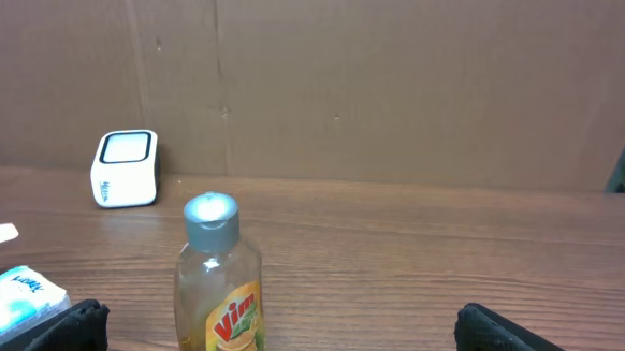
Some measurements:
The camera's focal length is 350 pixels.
- the bottle seen at <218, 293> approach depth from fingertips: 89 millimeters
- required lateral move for the bottle seen at <218, 293>: left
